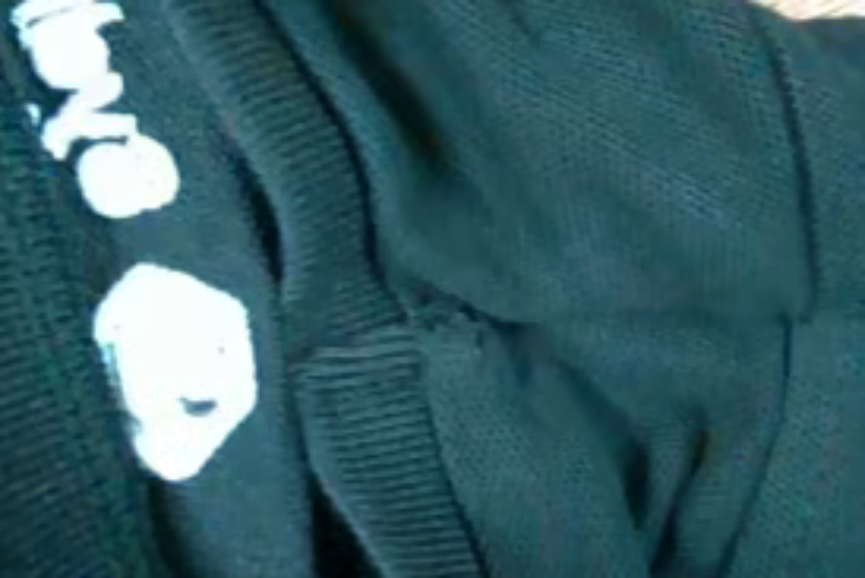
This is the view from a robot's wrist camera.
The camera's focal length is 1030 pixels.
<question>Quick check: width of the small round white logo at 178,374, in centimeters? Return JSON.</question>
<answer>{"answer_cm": 1.3}</answer>
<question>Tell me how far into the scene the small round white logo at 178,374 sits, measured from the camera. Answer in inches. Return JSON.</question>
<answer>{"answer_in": 3.8}</answer>
